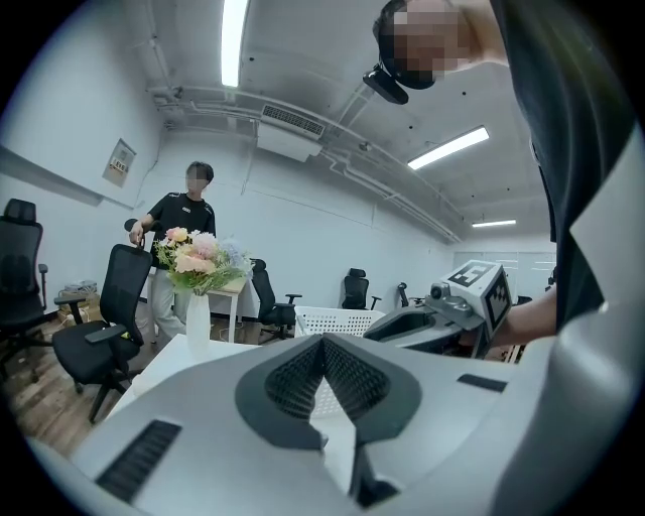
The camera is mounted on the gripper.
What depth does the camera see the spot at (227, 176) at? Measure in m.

2.136

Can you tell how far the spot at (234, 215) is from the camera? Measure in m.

2.234

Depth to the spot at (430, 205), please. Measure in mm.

3663

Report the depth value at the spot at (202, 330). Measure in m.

0.369

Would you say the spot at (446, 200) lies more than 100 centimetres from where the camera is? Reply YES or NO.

YES

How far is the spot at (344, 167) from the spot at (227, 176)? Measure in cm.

210.2

